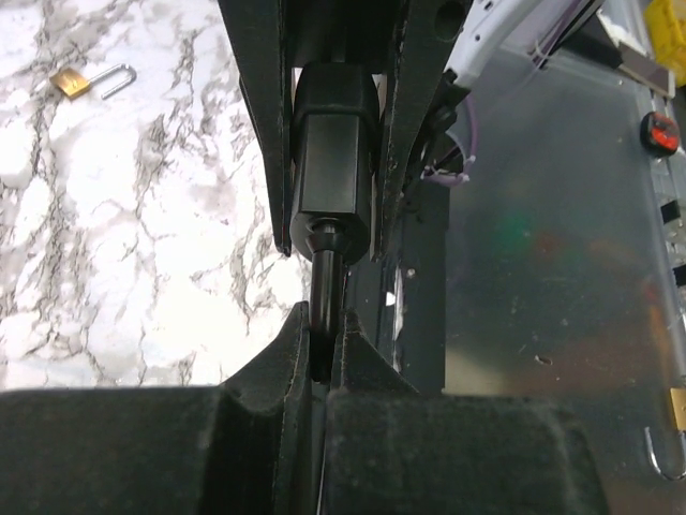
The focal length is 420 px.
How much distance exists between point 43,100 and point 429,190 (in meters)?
0.46

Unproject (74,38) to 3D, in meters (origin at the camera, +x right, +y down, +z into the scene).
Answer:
(-0.321, -0.265, 0.490)

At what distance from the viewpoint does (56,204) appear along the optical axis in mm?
418

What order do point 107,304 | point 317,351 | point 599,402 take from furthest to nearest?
point 599,402
point 107,304
point 317,351

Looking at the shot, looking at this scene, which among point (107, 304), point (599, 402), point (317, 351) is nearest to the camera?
point (317, 351)

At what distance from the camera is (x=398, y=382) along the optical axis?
0.08m

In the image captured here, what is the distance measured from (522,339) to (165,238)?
0.43 m

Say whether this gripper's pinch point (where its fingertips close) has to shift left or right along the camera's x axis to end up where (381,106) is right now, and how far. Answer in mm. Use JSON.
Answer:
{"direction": "right", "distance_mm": 18}

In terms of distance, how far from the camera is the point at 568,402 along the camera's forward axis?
50.1 cm

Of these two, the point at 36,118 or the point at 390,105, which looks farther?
the point at 36,118

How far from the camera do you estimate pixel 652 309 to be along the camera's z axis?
0.59 meters

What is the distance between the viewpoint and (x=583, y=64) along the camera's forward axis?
2.490 feet

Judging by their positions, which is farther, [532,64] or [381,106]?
[532,64]

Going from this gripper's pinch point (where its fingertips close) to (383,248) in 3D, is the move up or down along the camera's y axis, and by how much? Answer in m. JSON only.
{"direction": "up", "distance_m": 0.024}

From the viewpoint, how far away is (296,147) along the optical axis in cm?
13.3

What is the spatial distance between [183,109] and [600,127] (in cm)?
66.4

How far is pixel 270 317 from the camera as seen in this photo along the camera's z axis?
44.0 centimetres

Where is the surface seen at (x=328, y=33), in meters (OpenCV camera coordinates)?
(-0.006, -0.082, 0.150)

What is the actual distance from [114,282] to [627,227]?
0.70 metres

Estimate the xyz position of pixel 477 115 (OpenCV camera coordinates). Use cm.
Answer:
(19.9, -22.2, 63.1)

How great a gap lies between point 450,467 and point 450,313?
48.5 cm

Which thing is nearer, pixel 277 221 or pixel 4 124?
pixel 277 221

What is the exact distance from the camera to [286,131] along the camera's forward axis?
0.428ft

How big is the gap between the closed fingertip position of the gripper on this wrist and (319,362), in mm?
55

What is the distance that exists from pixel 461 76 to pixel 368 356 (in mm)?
397

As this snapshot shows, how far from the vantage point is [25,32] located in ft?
1.56

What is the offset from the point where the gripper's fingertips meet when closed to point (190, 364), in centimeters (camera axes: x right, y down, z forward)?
(-14.3, 7.9, 25.2)
